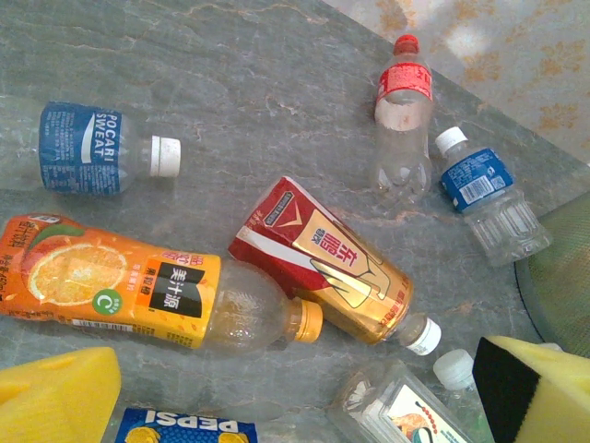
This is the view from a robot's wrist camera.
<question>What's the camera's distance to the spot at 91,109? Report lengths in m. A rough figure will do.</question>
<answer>0.25 metres</answer>
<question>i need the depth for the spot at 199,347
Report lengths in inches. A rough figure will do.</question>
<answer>9 inches</answer>
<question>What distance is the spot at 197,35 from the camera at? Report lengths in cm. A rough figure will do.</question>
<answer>39 centimetres</answer>
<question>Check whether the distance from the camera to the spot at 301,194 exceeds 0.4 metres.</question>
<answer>no</answer>
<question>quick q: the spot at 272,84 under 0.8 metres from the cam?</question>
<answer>yes</answer>
